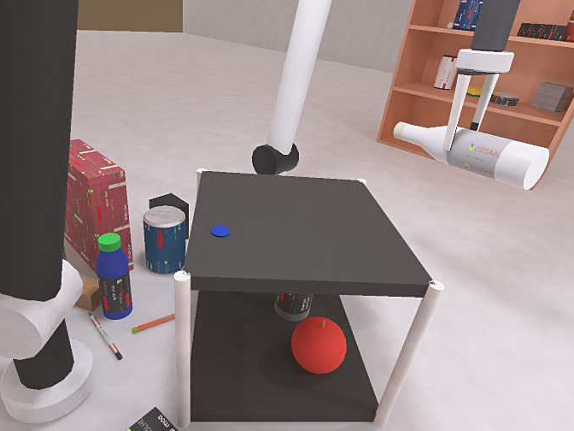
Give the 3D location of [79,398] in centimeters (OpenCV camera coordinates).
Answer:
(-25.4, 22.4, 43.5)

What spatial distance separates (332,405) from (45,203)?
406 mm

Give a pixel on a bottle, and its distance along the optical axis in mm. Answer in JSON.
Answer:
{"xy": [114, 278], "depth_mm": 528}

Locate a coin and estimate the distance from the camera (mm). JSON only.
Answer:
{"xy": [220, 231], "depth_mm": 408}

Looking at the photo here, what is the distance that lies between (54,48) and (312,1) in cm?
53.7

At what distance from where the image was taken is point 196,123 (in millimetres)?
1518

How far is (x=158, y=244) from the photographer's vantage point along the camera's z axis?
636mm

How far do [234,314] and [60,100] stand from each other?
41.3cm

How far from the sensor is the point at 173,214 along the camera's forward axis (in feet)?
2.149

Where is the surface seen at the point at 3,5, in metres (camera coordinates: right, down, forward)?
(-0.182, -0.135, 0.225)

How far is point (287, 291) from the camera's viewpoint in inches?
14.22

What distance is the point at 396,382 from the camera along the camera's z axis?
0.441 metres

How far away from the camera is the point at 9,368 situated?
0.432m

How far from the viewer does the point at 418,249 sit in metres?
0.876

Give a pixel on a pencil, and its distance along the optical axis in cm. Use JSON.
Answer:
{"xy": [153, 323], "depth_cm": 56.2}

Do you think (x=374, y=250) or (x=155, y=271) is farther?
(x=155, y=271)

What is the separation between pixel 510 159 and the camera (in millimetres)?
544

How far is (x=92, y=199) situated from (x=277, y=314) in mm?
344
